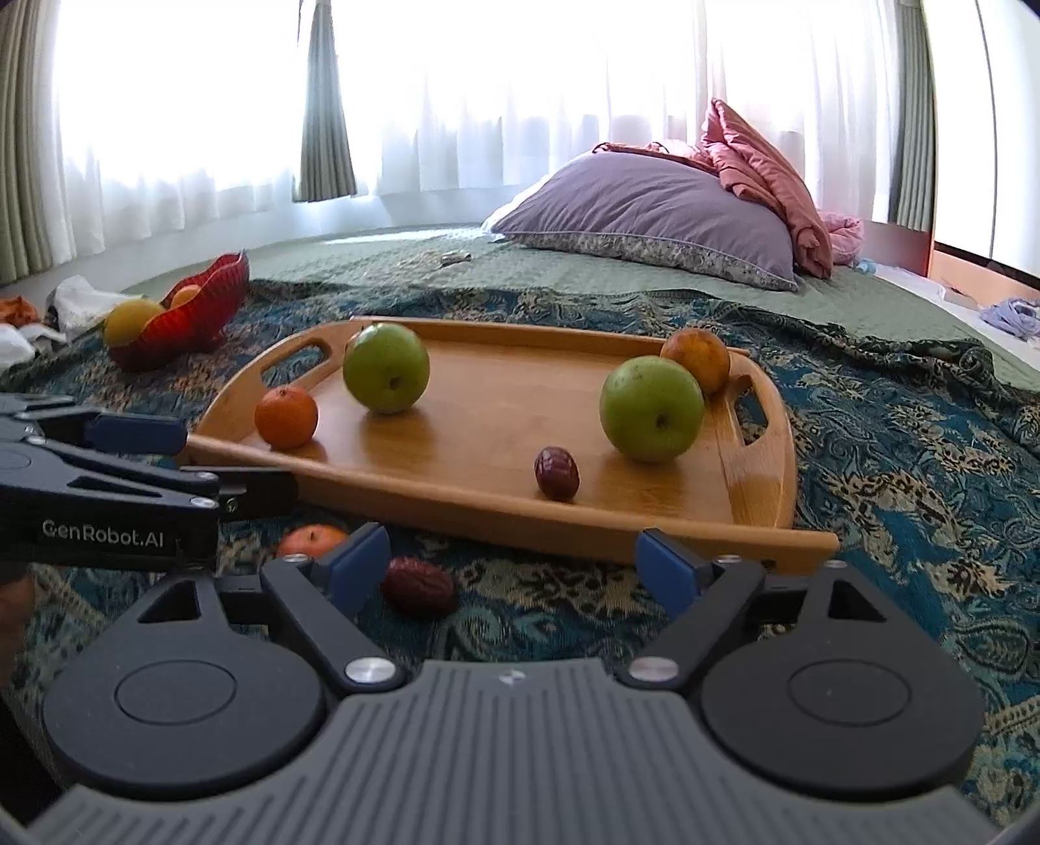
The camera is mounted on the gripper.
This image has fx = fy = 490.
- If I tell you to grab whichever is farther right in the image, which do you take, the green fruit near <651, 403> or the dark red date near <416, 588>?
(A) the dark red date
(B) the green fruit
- B
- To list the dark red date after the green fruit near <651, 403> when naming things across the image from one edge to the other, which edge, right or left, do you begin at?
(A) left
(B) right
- B
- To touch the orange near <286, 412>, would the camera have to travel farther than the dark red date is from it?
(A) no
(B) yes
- B
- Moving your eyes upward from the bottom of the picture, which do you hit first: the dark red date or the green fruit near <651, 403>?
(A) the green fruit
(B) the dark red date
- B
